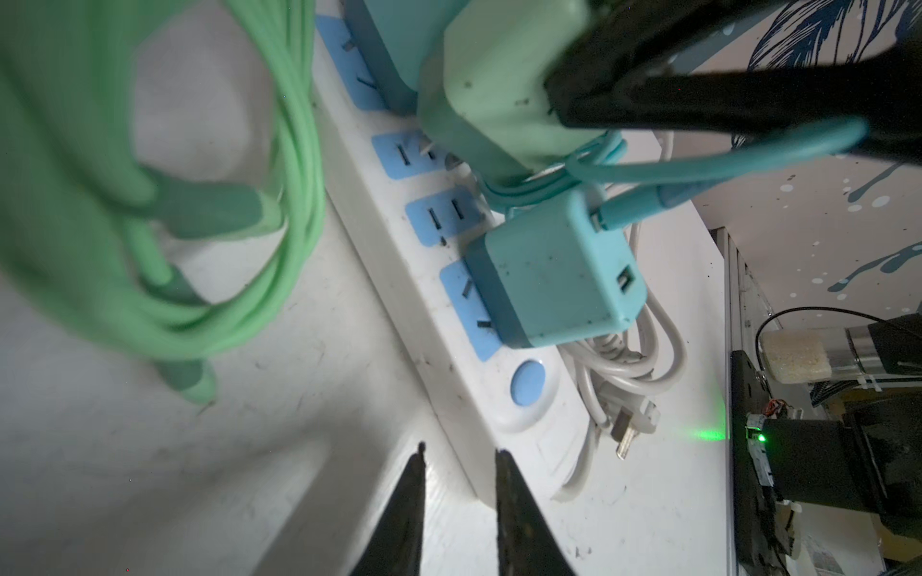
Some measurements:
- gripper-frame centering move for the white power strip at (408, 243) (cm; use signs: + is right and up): (-1.7, 5.1)
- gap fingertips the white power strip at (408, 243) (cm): 6.5
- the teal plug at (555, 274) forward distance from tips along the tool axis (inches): 0.9
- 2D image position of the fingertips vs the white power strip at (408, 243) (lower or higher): lower
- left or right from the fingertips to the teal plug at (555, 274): right
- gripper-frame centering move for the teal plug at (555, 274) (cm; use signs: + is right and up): (2.8, 4.7)
